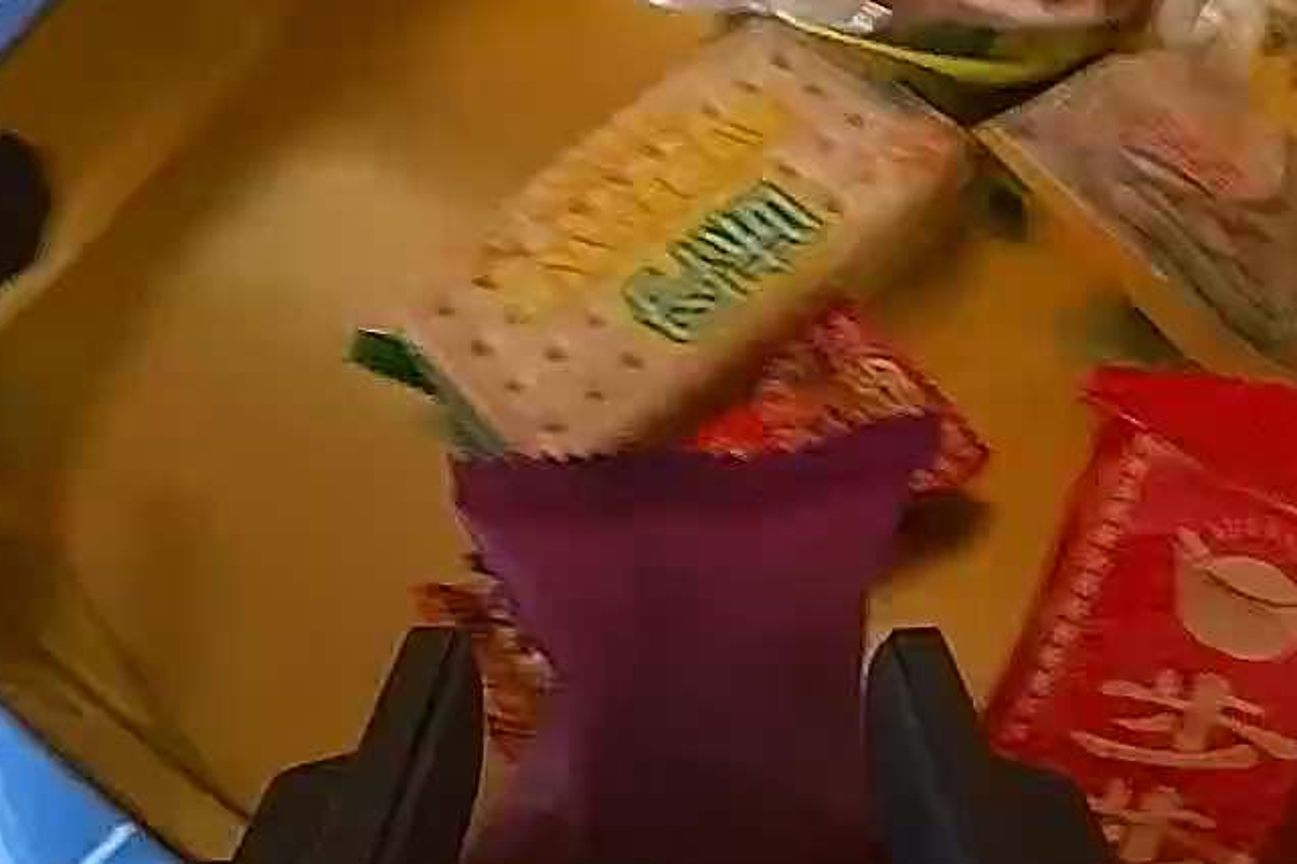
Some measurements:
Prompt: Sorting the image centre and the red packet at (1247, 638) by x descending, which comes first, the object or the centre?
A: the object
B: the centre
Response: A

Prompt: If the two objects were actually the same size, which would look smaller in the image, the red packet at (1247, 638) or the cracker pack?
A: the red packet
B: the cracker pack
Response: B

Prompt: If the purple snack packet at (701, 658) got shoved toward the red packet at (1247, 638), would it move to the right from the camera's view?
A: no
B: yes
Response: B

Prompt: Which half, top or bottom, does the gold tin box at (215, 11) occupy after the frame is given a three-quarter turn clockwise?
A: bottom
B: top
Response: A

Prompt: Which half of the picture would contain the part of the gold tin box at (215, 11), left or right, after a flip that keeps the left and right edges where they are?
A: left
B: right
Response: A

